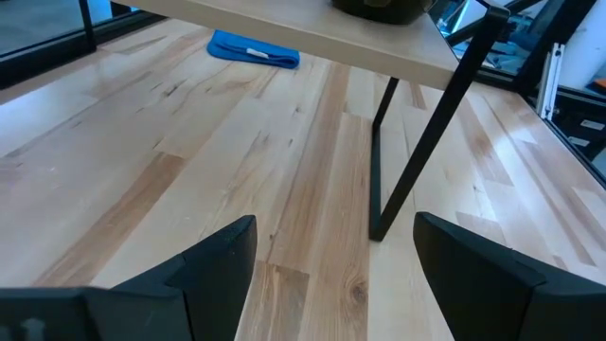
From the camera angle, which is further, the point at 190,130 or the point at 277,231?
the point at 190,130

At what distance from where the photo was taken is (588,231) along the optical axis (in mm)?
332

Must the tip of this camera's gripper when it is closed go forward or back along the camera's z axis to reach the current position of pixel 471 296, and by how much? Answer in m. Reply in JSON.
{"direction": "back", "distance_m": 0.035}

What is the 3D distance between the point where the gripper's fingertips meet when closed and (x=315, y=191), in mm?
181

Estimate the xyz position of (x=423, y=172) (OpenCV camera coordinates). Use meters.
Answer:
(0.136, -0.001, 0.352)

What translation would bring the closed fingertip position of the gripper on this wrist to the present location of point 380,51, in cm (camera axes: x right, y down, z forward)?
(3.1, -8.7, 6.0)

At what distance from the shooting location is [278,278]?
21.4cm

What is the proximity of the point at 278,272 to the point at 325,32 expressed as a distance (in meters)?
0.159

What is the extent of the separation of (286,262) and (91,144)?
0.207 meters

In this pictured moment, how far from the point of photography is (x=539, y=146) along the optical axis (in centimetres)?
47.0

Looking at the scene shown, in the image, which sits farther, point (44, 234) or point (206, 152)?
point (206, 152)

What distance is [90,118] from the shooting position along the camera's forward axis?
30.2 centimetres

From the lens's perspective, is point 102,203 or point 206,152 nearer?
point 102,203

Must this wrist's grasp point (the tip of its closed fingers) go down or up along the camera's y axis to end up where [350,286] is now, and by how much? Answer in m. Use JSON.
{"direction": "down", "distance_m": 0.063}

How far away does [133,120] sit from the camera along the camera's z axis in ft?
1.030

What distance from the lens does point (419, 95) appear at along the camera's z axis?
53.5 centimetres

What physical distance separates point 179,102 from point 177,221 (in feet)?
0.590

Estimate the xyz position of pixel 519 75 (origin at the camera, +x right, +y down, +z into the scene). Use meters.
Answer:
(0.441, -0.203, 0.627)

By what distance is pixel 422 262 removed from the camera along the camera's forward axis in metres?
0.099

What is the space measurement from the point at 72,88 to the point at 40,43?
8.4 cm

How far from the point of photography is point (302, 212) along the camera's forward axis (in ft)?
0.874

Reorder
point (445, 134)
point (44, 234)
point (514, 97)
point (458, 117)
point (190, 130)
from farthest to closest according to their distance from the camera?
point (514, 97), point (458, 117), point (445, 134), point (190, 130), point (44, 234)

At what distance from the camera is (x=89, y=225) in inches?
8.35

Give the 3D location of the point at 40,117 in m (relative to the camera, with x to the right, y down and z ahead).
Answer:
(-0.251, -0.053, 0.287)

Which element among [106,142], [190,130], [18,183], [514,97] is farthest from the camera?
[514,97]

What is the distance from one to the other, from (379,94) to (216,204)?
355 millimetres

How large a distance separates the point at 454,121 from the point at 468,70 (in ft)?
1.140
